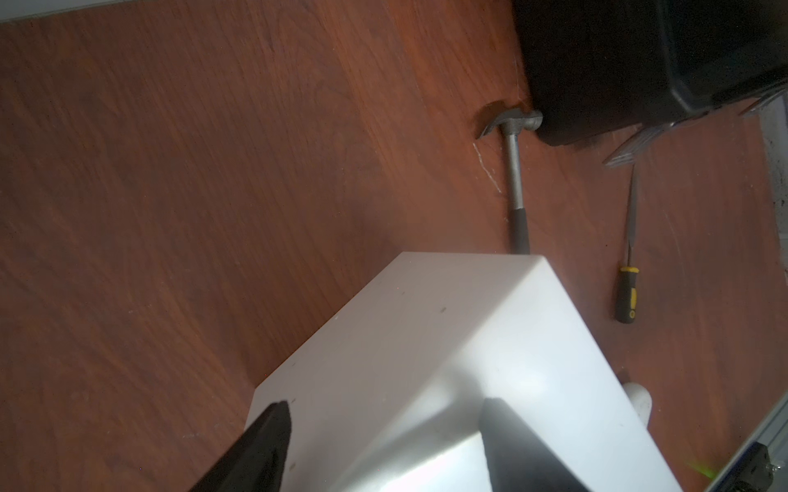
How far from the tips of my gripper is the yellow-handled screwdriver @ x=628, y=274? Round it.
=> I'd put it at 36 cm.
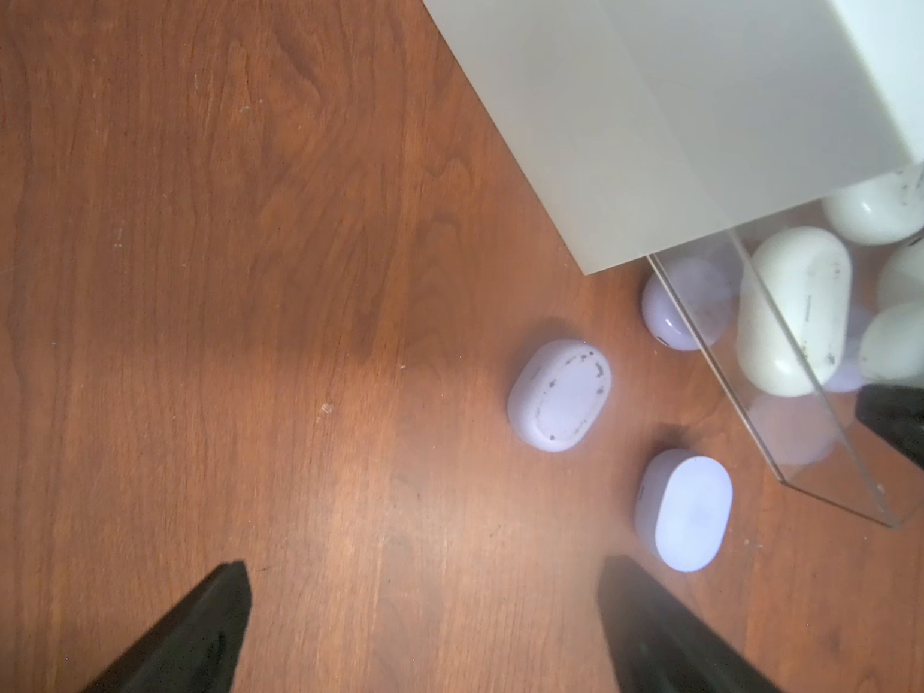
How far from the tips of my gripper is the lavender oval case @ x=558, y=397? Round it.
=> I'd put it at 13 cm.
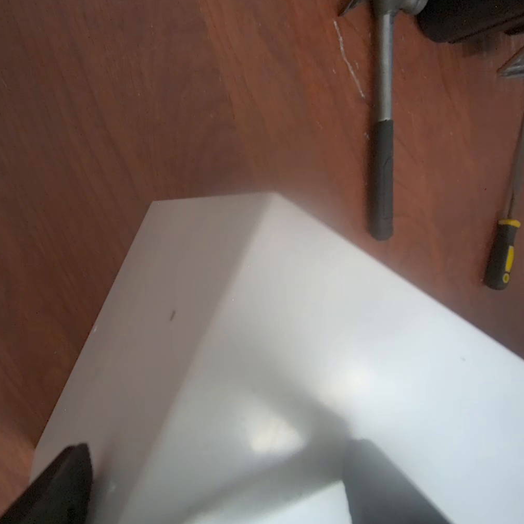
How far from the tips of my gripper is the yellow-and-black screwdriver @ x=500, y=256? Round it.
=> I'd put it at 35 cm.
